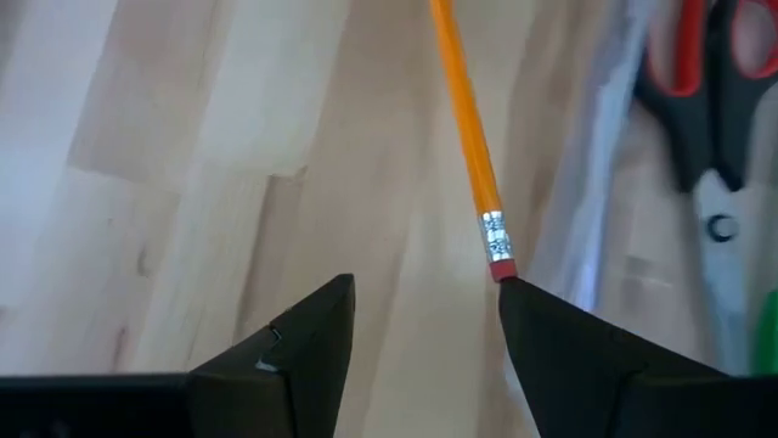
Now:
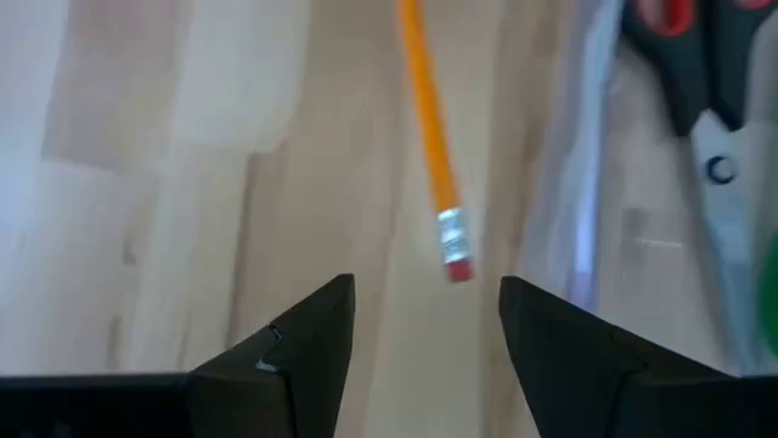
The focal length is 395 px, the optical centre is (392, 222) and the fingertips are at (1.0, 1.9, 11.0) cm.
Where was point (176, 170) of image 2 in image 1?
[195, 187]
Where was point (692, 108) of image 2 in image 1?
[696, 167]
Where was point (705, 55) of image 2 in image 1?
[711, 117]
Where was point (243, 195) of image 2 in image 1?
[260, 214]
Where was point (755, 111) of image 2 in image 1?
[756, 174]
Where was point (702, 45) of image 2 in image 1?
[708, 107]
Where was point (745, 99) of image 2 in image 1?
[747, 162]
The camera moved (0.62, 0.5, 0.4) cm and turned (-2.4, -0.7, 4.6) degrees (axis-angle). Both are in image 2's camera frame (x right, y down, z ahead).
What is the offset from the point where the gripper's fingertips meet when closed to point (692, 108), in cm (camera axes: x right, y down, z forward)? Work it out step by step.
In image 1: (696, 167)
Lens distortion: small
Without the rotation = (696, 167) rotated by (2.4, 0.7, -4.6) degrees = (700, 125)
Shift in y = 125 - 108 = 17 px
Pixels from centre = 125 - 222 = -97 px
Depth = (focal length × move down - pixels from centre × move ahead) / shift = (395 × 0.5 - (-97) × 0.4) / 17 = (197.5 - (-38.8)) / 17 = 236.3 / 17 = 13.9 cm
Right of the camera ≈ 10.7 cm
Down from the camera ≈ -4.1 cm
From the fingertips = (right, down, depth) - fingertips = (10.7, -4.1, 13.9) - (1.0, 1.9, 11.0) = (9.7, -6.0, 2.9) cm
Between the fingers? no
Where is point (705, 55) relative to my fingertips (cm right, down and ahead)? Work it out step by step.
In image 1: (711, 117)
Lens distortion: small
Without the rotation = (711, 117) rotated by (2.4, 0.7, -4.6) degrees = (713, 72)
Shift in y = 72 - 55 = 17 px
Pixels from centre = 72 - 222 = -150 px
Depth = (focal length × move down - pixels from centre × move ahead) / shift = (395 × 0.5 - (-150) × 0.4) / 17 = (197.5 - (-60)) / 17 = 257.5 / 17 = 15.1 cm
Right of the camera ≈ 12.1 cm
Down from the camera ≈ -6.5 cm
From the fingertips = (right, down, depth) - fingertips = (12.1, -6.5, 15.1) - (1.0, 1.9, 11.0) = (11.1, -8.4, 4.1) cm
Between the fingers? no
